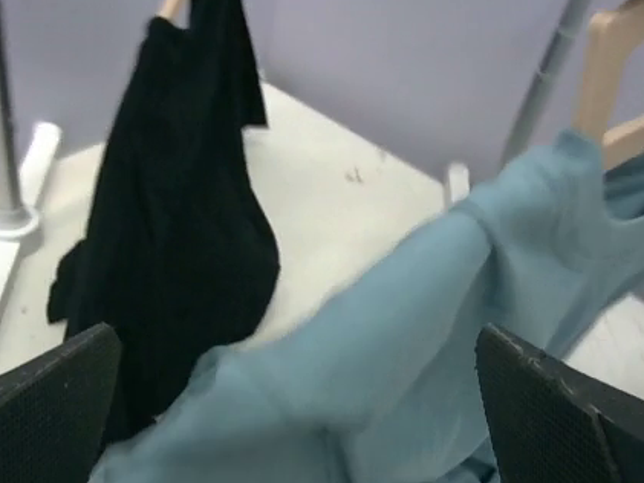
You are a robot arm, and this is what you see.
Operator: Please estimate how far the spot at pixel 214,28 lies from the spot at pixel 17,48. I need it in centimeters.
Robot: 30.5 centimeters
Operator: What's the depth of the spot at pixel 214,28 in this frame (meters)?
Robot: 0.490 meters
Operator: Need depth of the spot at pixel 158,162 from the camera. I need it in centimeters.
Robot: 39.0 centimeters
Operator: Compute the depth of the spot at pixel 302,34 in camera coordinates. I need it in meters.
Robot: 0.975 meters
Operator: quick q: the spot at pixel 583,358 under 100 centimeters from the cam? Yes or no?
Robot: yes
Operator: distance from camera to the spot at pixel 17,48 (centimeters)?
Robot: 66.3 centimeters
